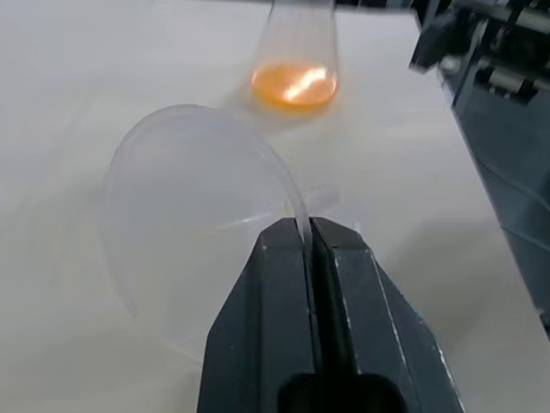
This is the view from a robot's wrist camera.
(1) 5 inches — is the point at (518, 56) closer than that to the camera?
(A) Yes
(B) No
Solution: (B)
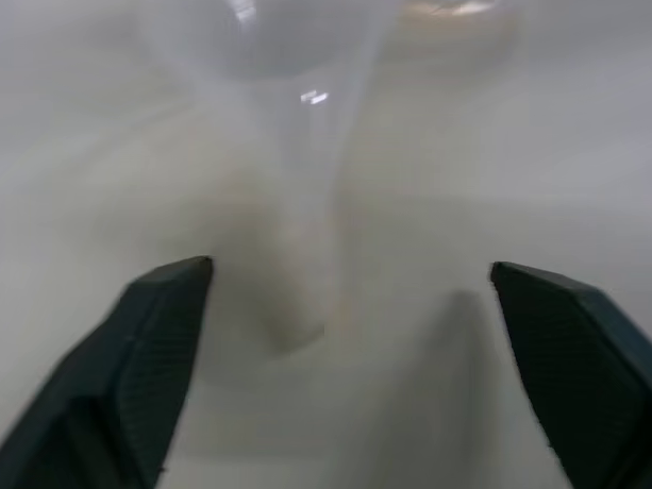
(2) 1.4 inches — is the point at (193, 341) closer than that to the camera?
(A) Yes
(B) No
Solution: (B)
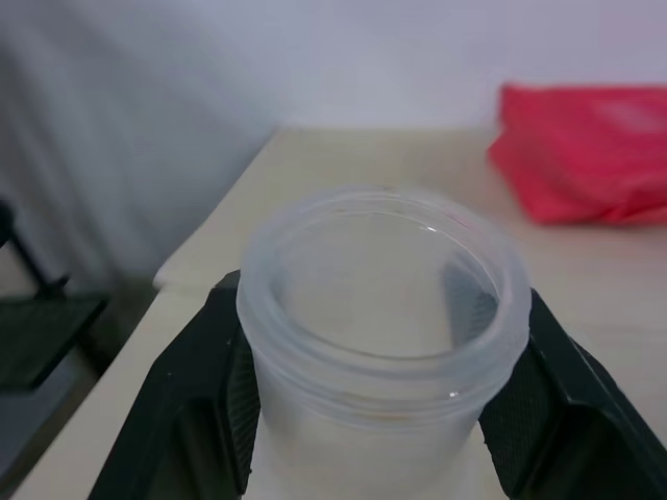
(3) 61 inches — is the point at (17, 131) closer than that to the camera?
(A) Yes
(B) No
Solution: (A)
